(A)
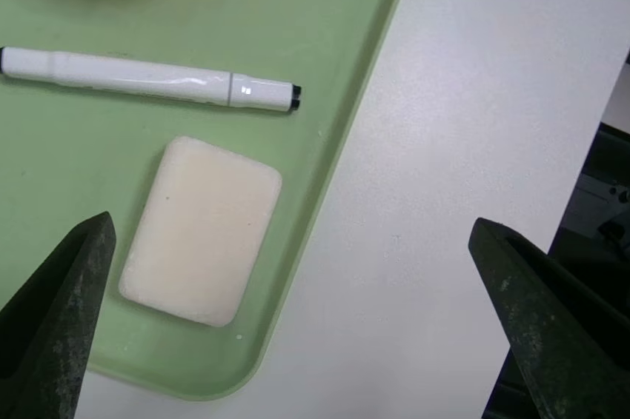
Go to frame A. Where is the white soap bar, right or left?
left
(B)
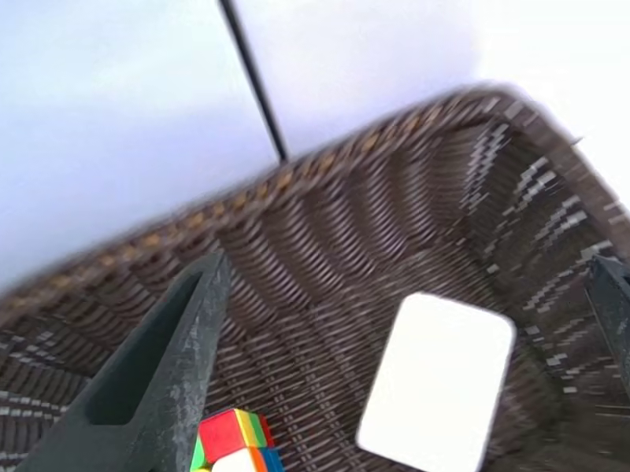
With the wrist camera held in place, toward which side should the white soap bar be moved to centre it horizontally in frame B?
left
